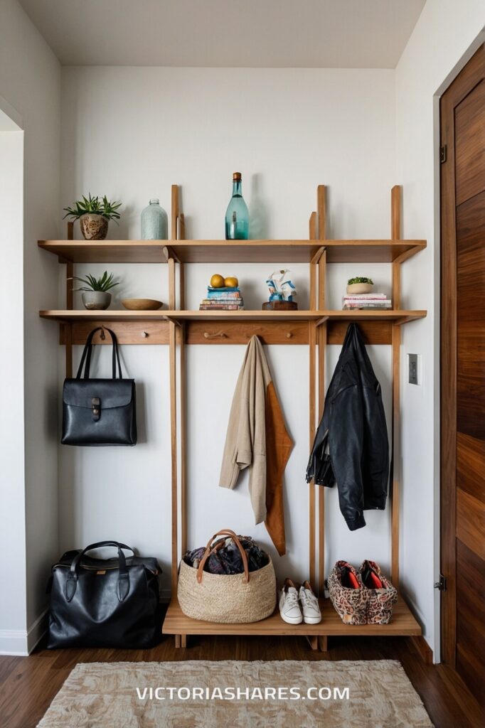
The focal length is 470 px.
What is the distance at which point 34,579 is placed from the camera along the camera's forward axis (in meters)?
2.07

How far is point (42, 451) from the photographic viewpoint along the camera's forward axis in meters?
2.15

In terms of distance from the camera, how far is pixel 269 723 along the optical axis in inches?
63.0

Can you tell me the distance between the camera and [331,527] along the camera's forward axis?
7.64ft

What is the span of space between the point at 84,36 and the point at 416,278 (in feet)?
6.03

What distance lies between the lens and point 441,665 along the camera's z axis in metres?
1.88

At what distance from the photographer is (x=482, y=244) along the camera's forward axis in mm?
1572

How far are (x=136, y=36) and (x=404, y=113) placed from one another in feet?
4.15

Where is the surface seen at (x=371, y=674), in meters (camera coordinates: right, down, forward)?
(0.50, 1.21, 1.83)

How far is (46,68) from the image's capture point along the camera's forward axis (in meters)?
2.16

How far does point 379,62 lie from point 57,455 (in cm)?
248

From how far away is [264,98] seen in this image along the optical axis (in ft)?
7.61

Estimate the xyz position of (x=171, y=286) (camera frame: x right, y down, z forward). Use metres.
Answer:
(-0.33, -0.36, 2.19)

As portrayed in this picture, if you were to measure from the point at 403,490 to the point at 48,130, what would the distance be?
2.36m

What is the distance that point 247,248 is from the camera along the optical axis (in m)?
2.07

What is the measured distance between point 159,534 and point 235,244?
1453 mm

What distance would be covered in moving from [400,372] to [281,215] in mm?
958

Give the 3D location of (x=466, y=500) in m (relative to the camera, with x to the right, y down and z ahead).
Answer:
(0.81, 0.49, 1.70)
